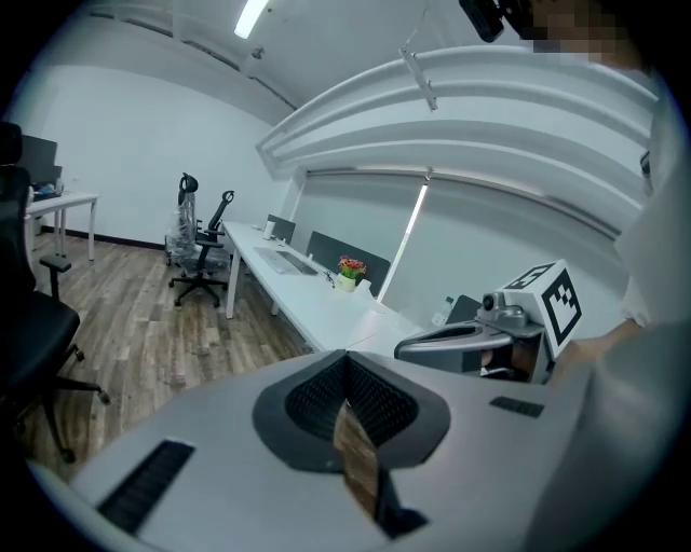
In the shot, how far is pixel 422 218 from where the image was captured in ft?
3.660

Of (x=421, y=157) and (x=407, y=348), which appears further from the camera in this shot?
(x=421, y=157)

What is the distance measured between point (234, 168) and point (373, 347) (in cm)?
309.0

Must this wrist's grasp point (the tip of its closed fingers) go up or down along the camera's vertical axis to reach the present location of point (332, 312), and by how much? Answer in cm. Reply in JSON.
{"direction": "down", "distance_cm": 10.2}

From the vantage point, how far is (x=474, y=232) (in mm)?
877

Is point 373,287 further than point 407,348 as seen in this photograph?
Yes

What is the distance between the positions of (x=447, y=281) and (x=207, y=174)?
326.6 cm

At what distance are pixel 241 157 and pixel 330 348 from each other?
310.3 centimetres

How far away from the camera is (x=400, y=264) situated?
1206 mm

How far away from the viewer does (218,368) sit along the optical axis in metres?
0.825

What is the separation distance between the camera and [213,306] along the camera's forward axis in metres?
1.346

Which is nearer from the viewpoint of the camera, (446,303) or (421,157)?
(446,303)

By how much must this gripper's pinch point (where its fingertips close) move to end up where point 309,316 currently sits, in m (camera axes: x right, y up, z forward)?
(-0.130, -0.096, 0.428)

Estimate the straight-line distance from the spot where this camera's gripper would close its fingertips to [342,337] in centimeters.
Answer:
40.7

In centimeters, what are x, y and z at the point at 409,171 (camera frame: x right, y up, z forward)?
(53.5, 84.0, 117.9)

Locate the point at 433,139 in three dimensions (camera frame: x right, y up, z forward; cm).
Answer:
(62.8, 95.1, 88.5)

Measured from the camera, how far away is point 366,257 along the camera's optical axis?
1.018 m

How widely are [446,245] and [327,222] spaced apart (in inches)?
49.10

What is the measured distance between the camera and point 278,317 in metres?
1.688

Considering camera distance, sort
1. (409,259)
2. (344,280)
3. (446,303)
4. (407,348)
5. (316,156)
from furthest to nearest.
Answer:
(316,156)
(409,259)
(344,280)
(446,303)
(407,348)

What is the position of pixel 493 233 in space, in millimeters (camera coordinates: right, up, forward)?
(927, 246, 795)

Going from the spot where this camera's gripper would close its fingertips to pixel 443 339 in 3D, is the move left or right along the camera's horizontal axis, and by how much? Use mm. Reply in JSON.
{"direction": "right", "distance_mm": 93}

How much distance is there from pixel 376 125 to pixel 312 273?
1317 millimetres

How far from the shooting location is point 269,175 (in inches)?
98.38

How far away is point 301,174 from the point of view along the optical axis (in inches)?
84.45

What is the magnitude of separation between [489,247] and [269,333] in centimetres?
184.4

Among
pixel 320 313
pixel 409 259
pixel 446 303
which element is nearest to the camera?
pixel 320 313
